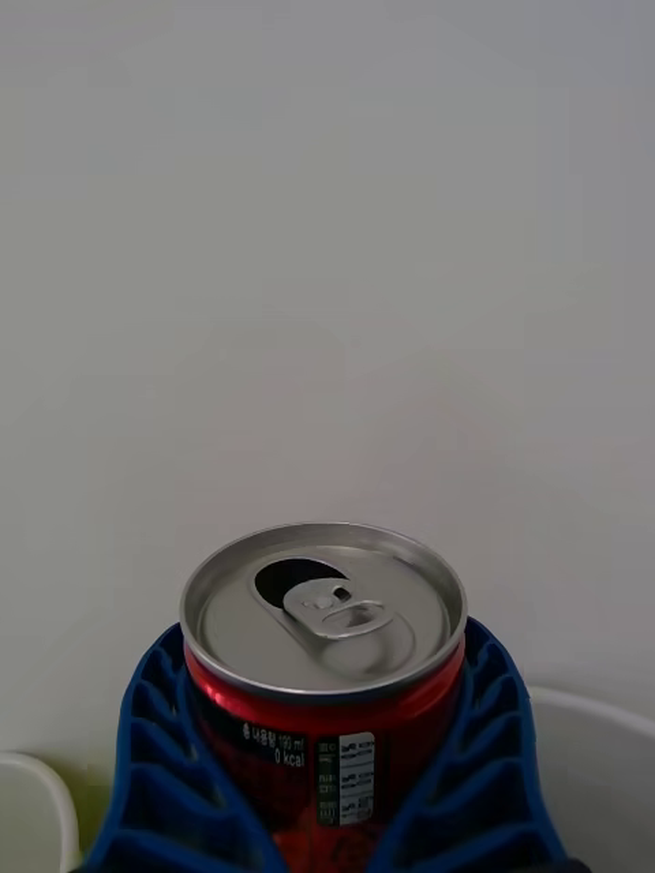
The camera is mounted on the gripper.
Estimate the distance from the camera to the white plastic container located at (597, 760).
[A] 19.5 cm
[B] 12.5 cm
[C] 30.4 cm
[A] 19.5 cm
